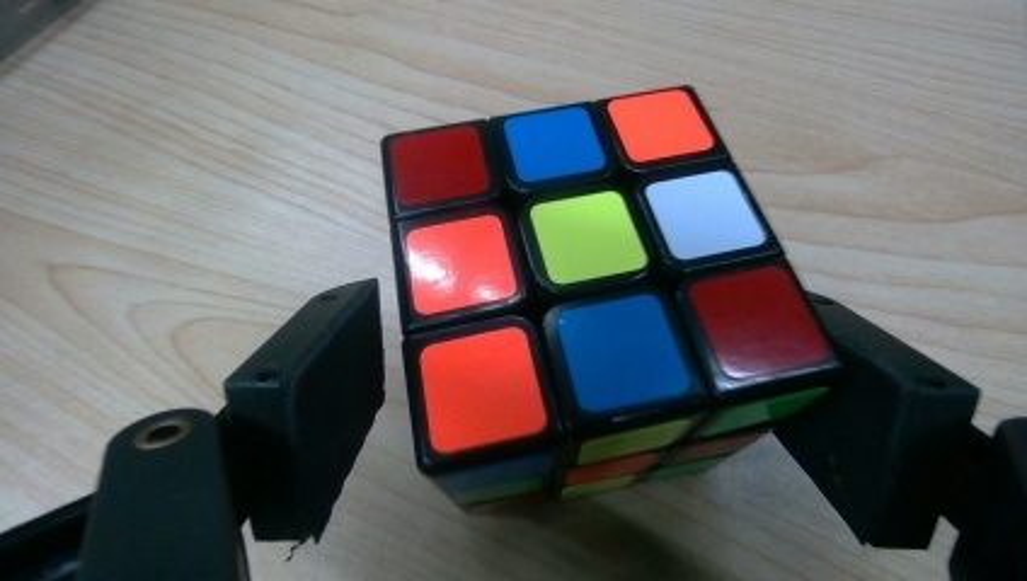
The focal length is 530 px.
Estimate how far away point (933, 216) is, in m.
0.145
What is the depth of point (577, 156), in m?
0.075
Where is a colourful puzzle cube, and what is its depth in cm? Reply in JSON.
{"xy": [614, 344], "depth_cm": 6.2}
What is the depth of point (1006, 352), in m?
0.125
